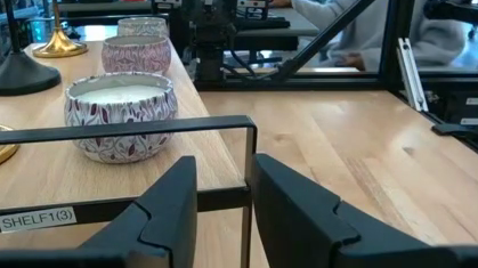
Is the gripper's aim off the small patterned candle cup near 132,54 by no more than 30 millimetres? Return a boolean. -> False
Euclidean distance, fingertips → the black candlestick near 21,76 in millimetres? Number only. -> 255
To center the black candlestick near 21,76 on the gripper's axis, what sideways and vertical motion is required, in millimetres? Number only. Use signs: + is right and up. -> [-150, -30]
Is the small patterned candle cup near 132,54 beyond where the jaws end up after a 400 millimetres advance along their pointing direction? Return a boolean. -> False
